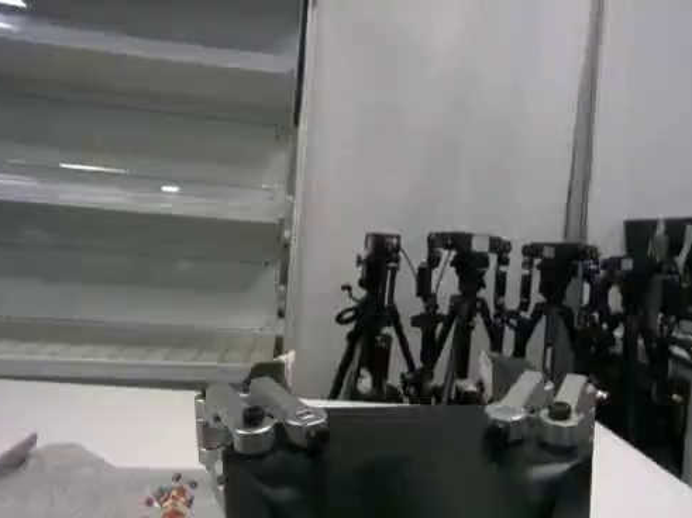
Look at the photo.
Weighing the surface at [326, 224] against the surface at [28, 393] for camera distance, the nearer is the surface at [28, 393].
Along the camera's viewing axis, the surface at [678, 59] is 1.81 meters out.
Measured in 3D, the distance from the surface at [678, 59] to the surface at [124, 346] is 2.25 meters.
